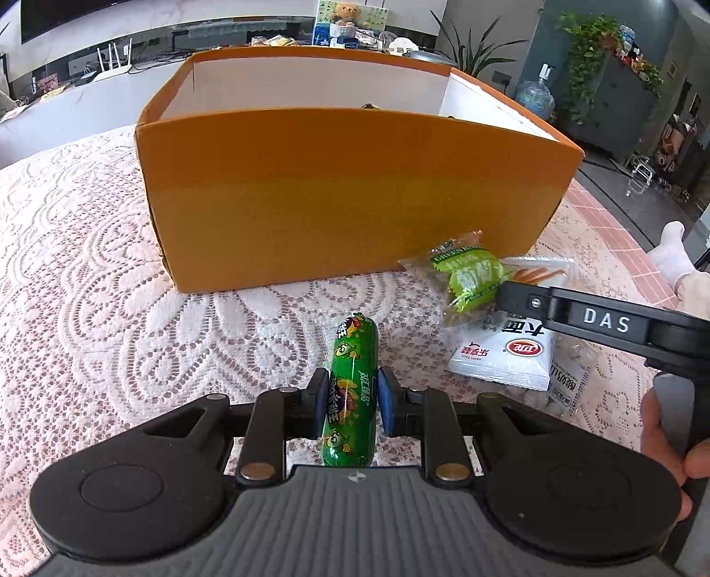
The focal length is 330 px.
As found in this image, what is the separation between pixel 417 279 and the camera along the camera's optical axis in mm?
233

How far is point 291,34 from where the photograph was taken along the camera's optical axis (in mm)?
1333

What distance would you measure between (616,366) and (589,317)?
0.475 feet

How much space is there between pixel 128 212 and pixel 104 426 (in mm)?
189

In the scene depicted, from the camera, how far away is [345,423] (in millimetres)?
124

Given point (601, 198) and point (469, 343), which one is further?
point (601, 198)

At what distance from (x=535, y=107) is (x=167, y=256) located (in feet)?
7.913

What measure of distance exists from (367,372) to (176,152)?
128mm

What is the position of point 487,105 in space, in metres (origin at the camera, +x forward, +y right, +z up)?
(0.279, 0.134, 0.195)

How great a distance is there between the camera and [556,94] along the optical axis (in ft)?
6.036

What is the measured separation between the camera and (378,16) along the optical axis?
1.297 m

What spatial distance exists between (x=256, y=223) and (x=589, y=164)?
2744 mm

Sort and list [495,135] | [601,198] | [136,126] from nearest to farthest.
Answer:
[136,126] → [495,135] → [601,198]

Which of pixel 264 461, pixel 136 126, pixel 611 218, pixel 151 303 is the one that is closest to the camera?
pixel 264 461

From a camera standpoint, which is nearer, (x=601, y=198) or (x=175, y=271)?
(x=175, y=271)

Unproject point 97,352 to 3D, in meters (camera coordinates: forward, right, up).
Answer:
(0.153, -0.157, -0.034)

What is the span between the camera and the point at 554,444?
0.062m

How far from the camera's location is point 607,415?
7.15 inches

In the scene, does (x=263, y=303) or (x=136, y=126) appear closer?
(x=136, y=126)

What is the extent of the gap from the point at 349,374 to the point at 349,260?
9.3 cm

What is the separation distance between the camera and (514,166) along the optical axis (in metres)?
0.186

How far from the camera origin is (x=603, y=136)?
2.002 m

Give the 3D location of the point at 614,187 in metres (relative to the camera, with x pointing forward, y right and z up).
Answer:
(1.760, 1.859, 0.783)
